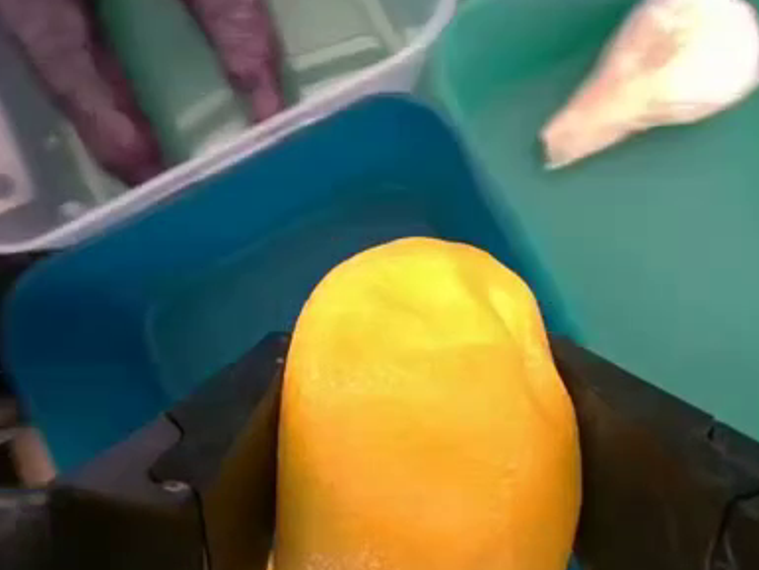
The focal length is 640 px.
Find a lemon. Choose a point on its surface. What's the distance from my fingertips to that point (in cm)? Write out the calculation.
Where the fingertips would meet: at (396, 364), depth: about 11.0 cm
Lemon: at (426, 423), depth: about 7.5 cm
Forward = object depth - fingertip depth = 7.5 - 11.0 = -3.5 cm
Right of the fingertips: about 0.0 cm
Down from the fingertips: about 0.1 cm
Distance = sqrt(forward^2 + right^2 + down^2) = sqrt((-3.5)^2 + 0.0^2 + 0.1^2) = 3.5 cm
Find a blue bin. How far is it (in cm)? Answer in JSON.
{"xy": [152, 292], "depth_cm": 22.2}
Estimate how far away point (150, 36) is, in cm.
23.4
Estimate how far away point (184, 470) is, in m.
0.060
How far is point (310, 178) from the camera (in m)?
0.191
